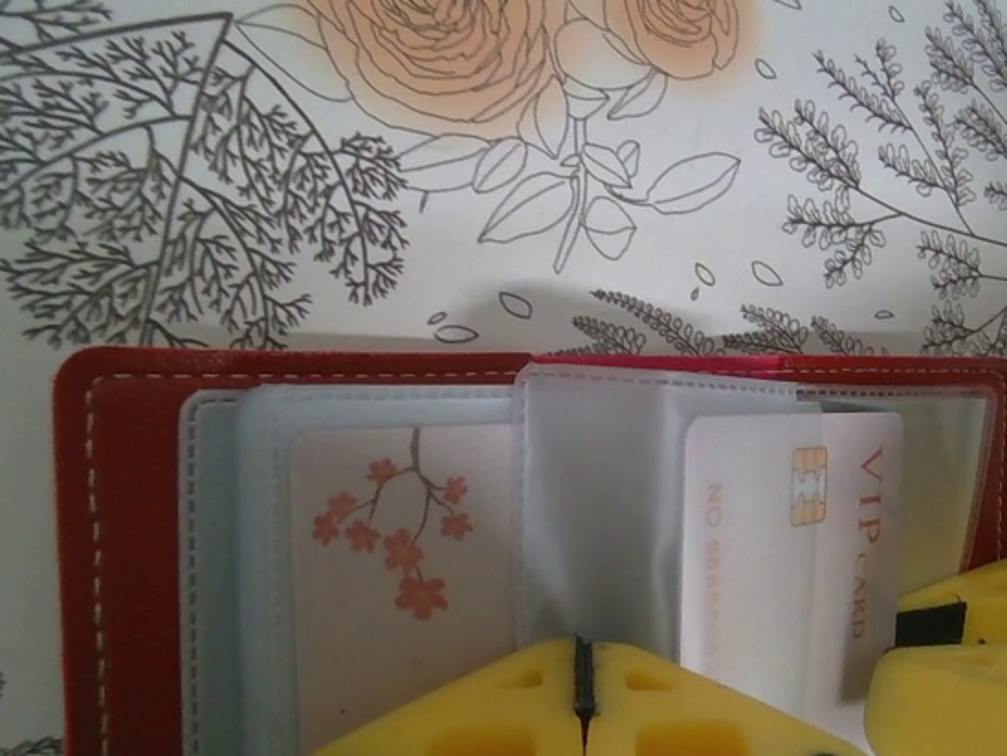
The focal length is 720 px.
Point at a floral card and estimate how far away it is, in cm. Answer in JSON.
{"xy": [398, 509], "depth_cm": 8.6}
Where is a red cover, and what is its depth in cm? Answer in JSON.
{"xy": [116, 397], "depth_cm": 8.0}
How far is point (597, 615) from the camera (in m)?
0.094
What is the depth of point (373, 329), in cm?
9.8
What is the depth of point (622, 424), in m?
0.092
